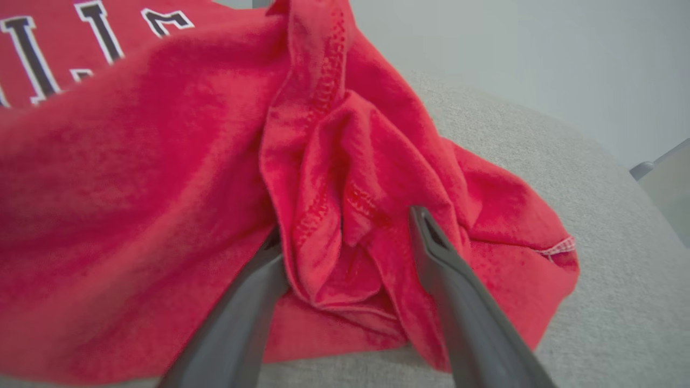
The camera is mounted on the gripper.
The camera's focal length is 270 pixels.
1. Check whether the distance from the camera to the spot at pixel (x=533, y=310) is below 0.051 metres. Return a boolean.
false
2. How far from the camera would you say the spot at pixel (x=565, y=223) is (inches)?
about 7.0 inches
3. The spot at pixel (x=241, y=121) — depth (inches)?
about 3.4 inches
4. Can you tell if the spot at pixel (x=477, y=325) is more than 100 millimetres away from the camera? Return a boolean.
false
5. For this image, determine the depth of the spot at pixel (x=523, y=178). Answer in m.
about 0.194 metres
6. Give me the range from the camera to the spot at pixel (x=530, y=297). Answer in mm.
about 104 millimetres
